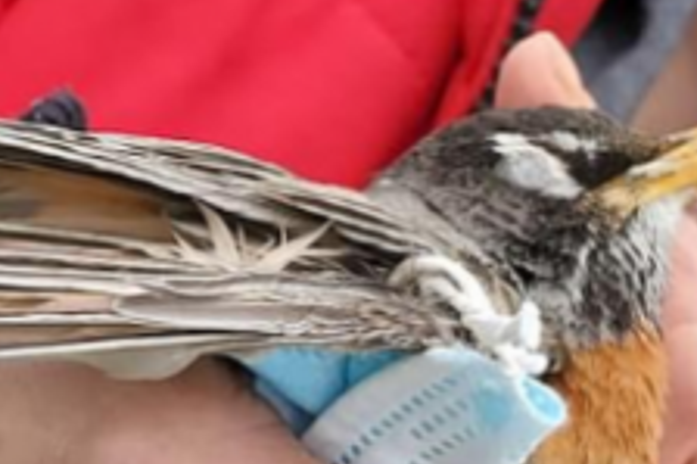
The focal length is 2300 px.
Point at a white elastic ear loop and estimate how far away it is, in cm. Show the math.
Pixel: (480, 312)
Edge pixels: (409, 260), (546, 365)
Size in the image = sqrt((546 - 409)^2 + (365 - 260)^2) = 173 px
Physical size ≈ 2.0 cm
Distance = focal length * physical size / size in the image = 2300 * 2.0 / 173 = 26.6 cm
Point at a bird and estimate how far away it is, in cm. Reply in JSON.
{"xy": [188, 272], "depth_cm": 24.4}
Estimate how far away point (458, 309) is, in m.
0.260
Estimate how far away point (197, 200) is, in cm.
25.2
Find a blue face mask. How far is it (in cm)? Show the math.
Pixel: (412, 421)
Edge pixels: (256, 390), (539, 443)
Size in the image = sqrt((539 - 256)^2 + (443 - 390)^2) = 288 px
Physical size ≈ 3.3 cm
Distance = focal length * physical size / size in the image = 2300 * 3.3 / 288 = 26.4 cm
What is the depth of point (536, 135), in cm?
30.6
